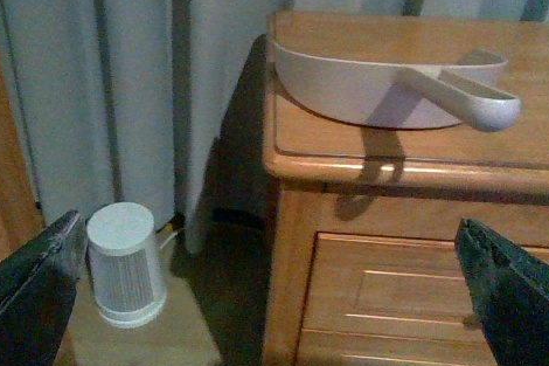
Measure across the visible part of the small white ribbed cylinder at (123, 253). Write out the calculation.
Actual size ~ 22.3 cm
Endpoints: (113, 202), (138, 325)
Size in the image = sqrt((138 - 113)**2 + (325 - 202)**2) = 126 px
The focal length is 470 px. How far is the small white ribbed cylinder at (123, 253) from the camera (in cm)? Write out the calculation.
Depth = focal length * actual size / size in the image = 470 * 22.3 / 126 = 83.2 cm
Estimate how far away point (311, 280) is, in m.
0.474
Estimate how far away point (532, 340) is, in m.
0.079
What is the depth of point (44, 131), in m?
0.836
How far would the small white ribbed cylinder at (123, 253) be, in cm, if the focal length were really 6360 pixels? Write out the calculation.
Depth = focal length * actual size / size in the image = 6360 * 22.3 / 126 = 1125.6 cm
